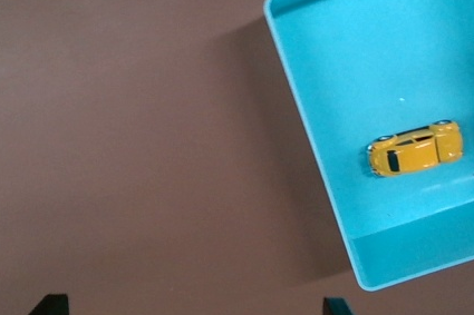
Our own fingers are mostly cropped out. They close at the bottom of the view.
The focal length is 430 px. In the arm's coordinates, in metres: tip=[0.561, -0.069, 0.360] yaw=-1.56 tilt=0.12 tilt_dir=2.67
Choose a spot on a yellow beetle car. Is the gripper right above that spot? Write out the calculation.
Yellow beetle car: pixel (413, 150)
Where the gripper would land: (233, 133)
Error right in the picture ≈ 0.201 m
Error up in the picture ≈ -0.013 m
Picture right, in the arm's axes = (cos(yaw), sin(yaw)) = (cos(-1.56), sin(-1.56)) = (0.011, -1.000)
Picture up, in the arm's axes = (-sin(yaw), cos(yaw)) = (1.000, 0.011)
Move = error right × picture right + error up × picture up = 0.201 × (0.011, -1.000) + (-0.013) × (1.000, 0.011) = (-0.011, -0.201) m
Target = tip + move = (0.561, -0.069) + (-0.011, -0.201) = (0.550, -0.270) m
Distance to move = √((-0.011)² + (-0.201)²) = 0.201 m
Lined up (within 0.02 m)? 0.201 ≥ 0.02, so no
